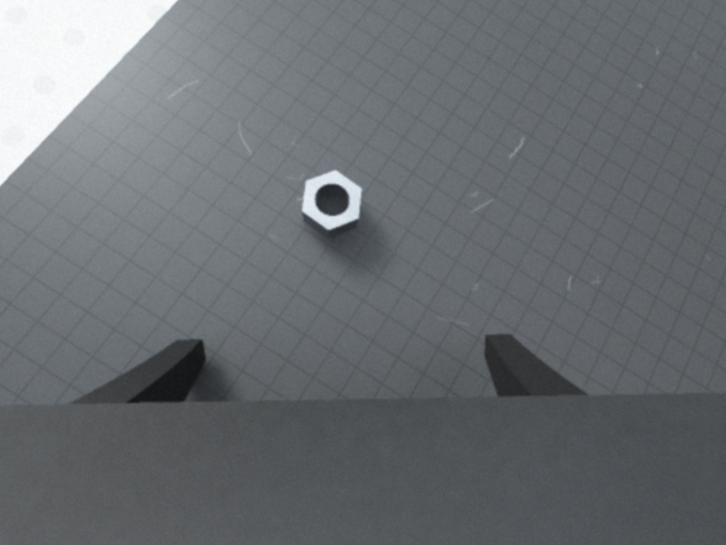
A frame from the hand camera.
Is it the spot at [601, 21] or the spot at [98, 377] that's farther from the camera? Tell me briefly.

Farther: the spot at [601, 21]

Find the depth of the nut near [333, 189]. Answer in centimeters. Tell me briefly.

About 14.7 cm from the camera.

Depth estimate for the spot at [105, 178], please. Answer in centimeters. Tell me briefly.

14.6 cm from the camera.

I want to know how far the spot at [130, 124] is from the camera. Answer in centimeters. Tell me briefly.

Depth: 15.1 cm.

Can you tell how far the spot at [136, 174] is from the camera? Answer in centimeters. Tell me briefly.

Its depth is about 14.7 cm.

